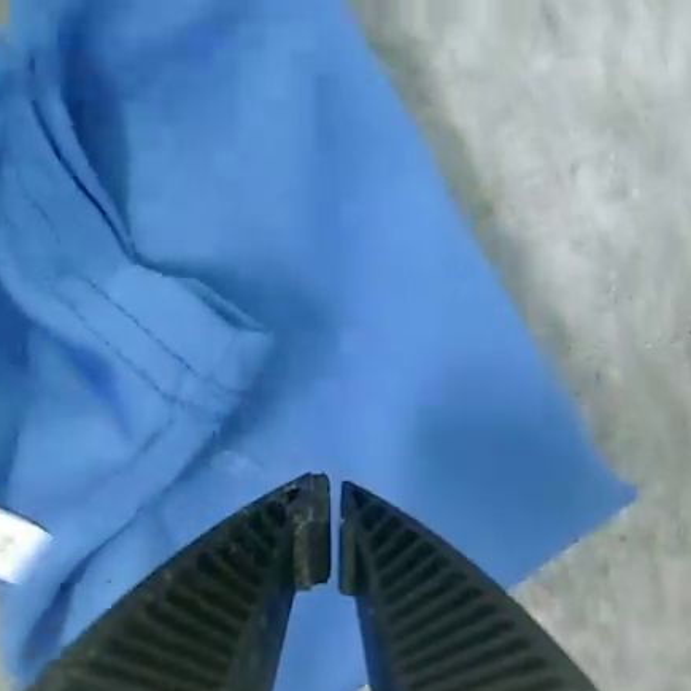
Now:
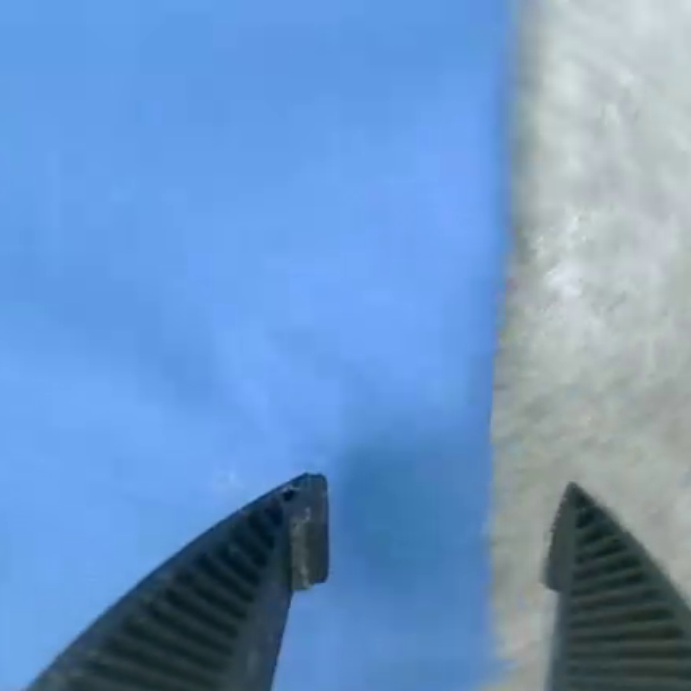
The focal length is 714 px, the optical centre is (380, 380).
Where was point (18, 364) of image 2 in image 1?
hidden
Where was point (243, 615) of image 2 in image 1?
on the gripper
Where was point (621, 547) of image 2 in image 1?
on the gripper
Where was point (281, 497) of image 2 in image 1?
on the gripper
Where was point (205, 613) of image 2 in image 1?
on the gripper
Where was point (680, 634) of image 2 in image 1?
on the gripper
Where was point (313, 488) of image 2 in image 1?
on the gripper
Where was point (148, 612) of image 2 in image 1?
on the gripper
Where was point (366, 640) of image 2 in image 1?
out of view
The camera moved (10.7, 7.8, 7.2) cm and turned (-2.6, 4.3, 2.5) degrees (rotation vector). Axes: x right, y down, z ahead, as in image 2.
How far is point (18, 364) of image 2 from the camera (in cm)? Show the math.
Same point in image 1: hidden, so can't triangulate
Depth ≈ 14.8 cm
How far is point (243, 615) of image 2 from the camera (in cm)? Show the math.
Same point in image 1: it moves with the camera, so can't triangulate
Depth ≈ 9.6 cm
